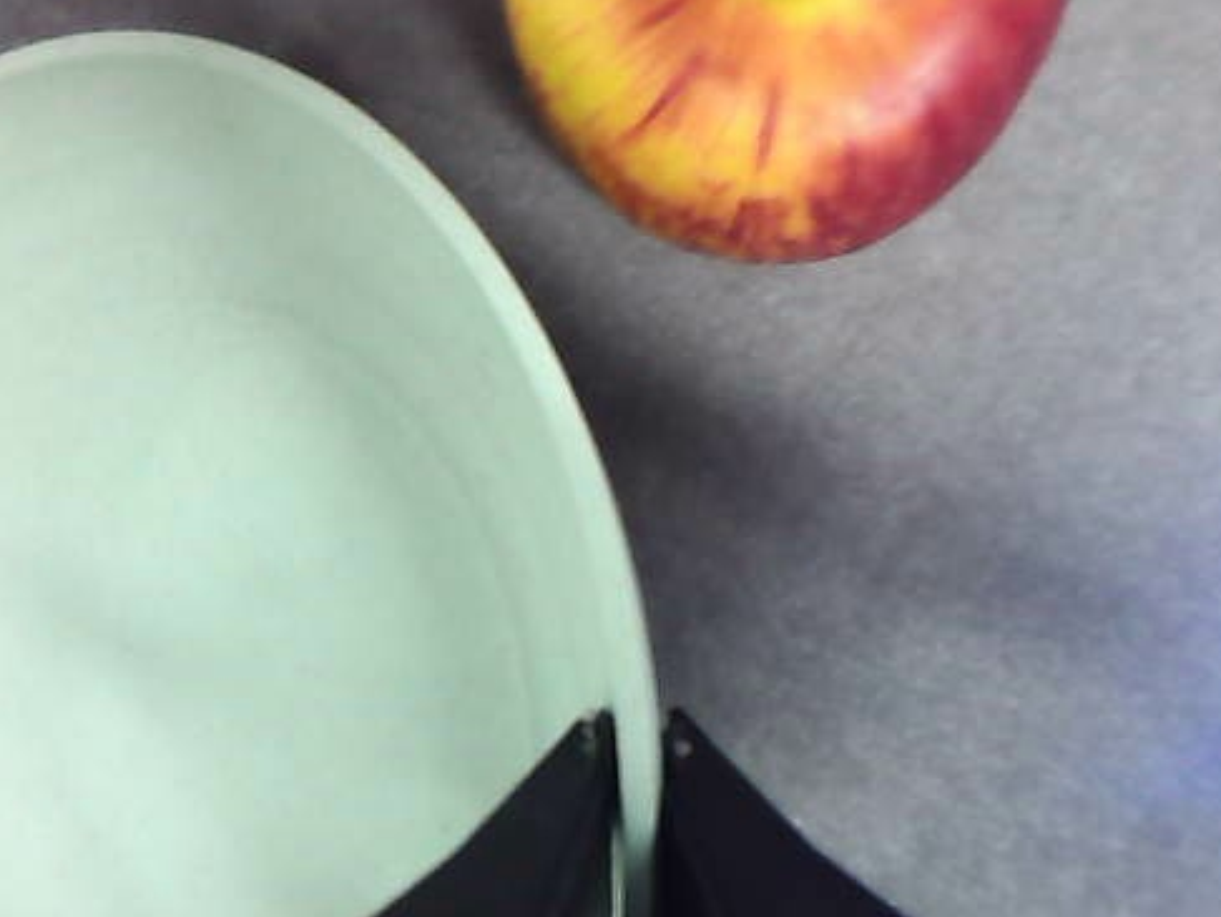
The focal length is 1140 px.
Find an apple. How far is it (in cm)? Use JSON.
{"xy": [795, 69], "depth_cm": 13.8}
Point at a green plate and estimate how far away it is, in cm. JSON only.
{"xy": [192, 594], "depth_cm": 19.2}
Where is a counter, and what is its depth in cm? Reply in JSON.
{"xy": [1071, 546], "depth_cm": 18.3}
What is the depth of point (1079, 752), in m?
0.183
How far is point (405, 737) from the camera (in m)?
0.177
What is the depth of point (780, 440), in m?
0.189
